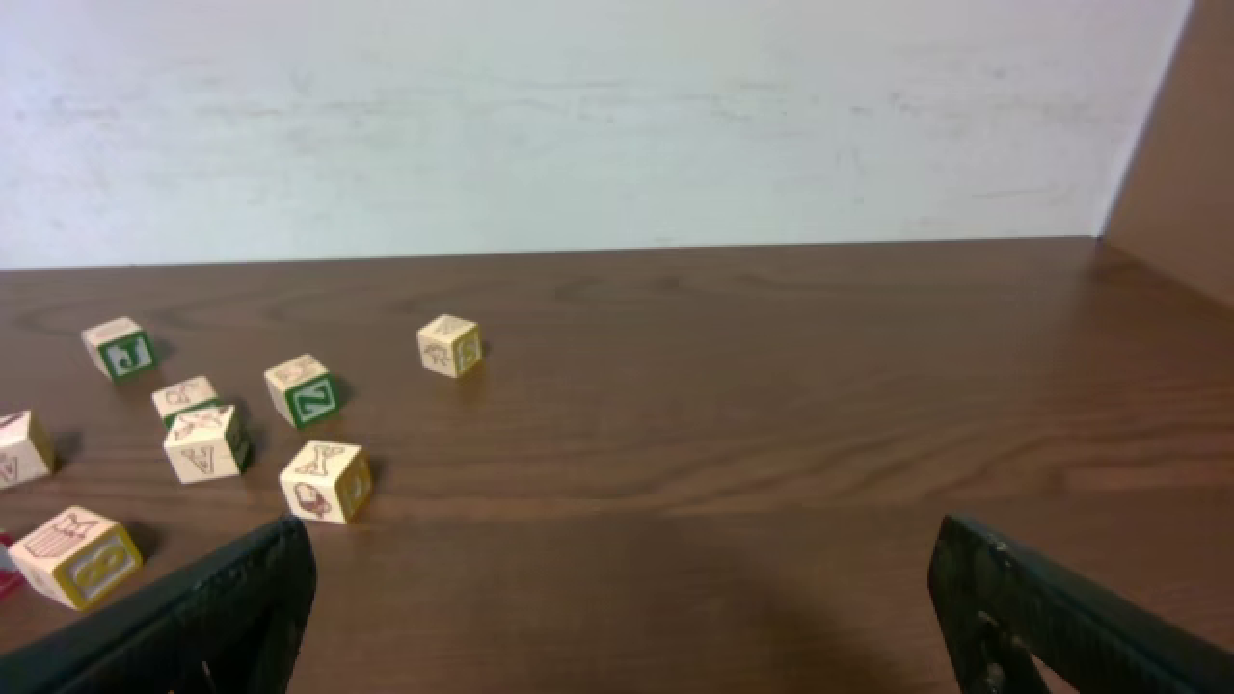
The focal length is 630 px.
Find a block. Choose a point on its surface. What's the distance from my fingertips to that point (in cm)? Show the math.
Where the fingertips would meet: pixel (609, 574), depth ≈ 9.5 cm
Block: pixel (74, 558), depth ≈ 26.9 cm
Ahead = object depth − fingertip depth = 26.9 − 9.5 = 17.4 cm
Right of the fingertips ≈ -23.3 cm
Down from the fingertips ≈ 5.8 cm
Total distance = √(ahead² + right² + down²) = √(17.4² + (-23.3)² + 5.8²) = 29.7 cm
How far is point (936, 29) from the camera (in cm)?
54.9
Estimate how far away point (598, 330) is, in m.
0.487
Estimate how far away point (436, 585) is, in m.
0.289
